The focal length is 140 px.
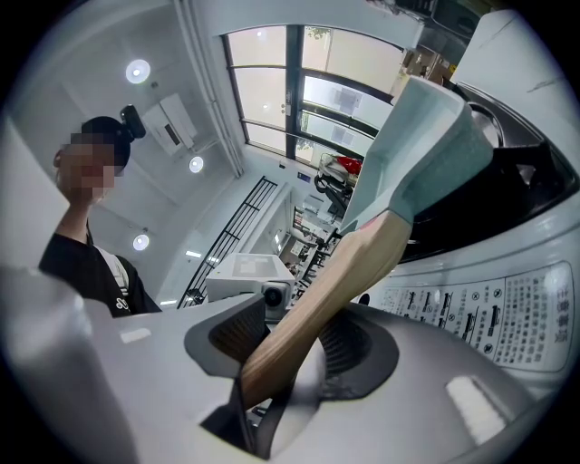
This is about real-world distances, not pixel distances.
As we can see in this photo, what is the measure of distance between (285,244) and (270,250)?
2.478 feet

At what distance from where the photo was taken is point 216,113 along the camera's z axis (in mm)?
2642

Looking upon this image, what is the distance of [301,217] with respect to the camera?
5537 millimetres

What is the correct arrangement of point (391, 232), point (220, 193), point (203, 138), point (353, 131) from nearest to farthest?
point (391, 232)
point (353, 131)
point (203, 138)
point (220, 193)

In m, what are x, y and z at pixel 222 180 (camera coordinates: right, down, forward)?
(-2.484, -1.756, 4.487)

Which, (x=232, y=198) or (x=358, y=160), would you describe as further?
(x=232, y=198)

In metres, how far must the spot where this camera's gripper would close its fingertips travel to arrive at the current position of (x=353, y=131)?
3.26

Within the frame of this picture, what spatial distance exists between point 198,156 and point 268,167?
2160mm

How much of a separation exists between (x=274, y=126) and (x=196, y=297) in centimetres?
559.2

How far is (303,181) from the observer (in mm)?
4069

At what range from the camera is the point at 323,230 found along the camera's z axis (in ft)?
17.17

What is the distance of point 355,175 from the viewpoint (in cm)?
280.2

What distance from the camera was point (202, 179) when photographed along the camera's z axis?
4.14 m

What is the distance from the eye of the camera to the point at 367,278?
0.215 ft

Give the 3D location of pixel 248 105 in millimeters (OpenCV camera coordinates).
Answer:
(-1091, -3176, 2713)

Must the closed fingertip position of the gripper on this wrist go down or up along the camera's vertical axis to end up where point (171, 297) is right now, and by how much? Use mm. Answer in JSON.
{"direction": "down", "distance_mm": 2327}

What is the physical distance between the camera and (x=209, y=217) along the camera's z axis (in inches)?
167.54

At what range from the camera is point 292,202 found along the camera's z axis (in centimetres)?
535.4

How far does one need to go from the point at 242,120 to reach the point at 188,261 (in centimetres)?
472.2

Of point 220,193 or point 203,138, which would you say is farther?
point 220,193

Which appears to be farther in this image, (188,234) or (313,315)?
(188,234)

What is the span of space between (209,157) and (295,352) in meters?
5.32

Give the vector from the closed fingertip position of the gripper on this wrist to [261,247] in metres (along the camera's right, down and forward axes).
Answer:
(-1.189, 0.687, 5.267)

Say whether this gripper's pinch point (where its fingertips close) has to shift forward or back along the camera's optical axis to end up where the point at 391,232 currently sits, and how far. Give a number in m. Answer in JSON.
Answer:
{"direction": "back", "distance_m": 0.041}

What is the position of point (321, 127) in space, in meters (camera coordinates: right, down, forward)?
(0.654, -2.235, 2.555)

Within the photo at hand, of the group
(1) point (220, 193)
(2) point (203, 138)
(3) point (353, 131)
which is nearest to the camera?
(3) point (353, 131)

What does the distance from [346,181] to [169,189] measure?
4.91 m
